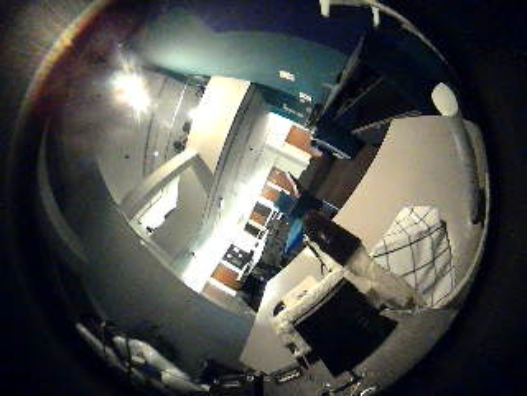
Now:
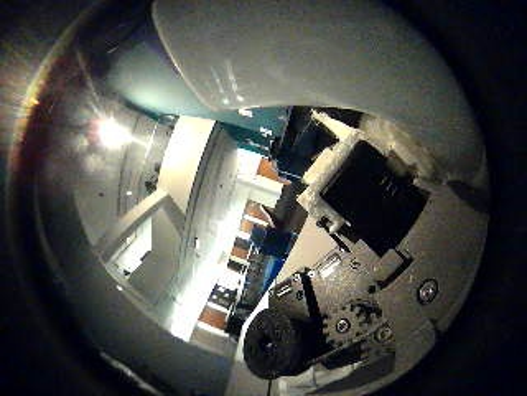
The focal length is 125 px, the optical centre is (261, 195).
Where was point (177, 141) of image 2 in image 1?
[207, 101]
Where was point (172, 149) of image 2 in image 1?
[202, 110]
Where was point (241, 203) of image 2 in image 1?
[266, 170]
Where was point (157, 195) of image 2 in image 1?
[186, 154]
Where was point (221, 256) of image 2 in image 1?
[240, 219]
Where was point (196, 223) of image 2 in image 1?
[223, 184]
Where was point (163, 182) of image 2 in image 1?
[193, 141]
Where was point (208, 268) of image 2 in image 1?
[227, 229]
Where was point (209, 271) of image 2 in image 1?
[227, 232]
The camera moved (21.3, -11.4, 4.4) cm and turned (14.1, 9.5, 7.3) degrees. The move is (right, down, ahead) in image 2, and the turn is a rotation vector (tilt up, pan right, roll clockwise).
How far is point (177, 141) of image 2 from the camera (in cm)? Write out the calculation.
Match in image 1: (207, 101)
Lens distortion: too large to triangulate
Depth ≈ 357.0 cm
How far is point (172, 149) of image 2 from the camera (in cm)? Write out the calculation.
Match in image 1: (202, 110)
Lens distortion: too large to triangulate
Depth ≈ 357.3 cm
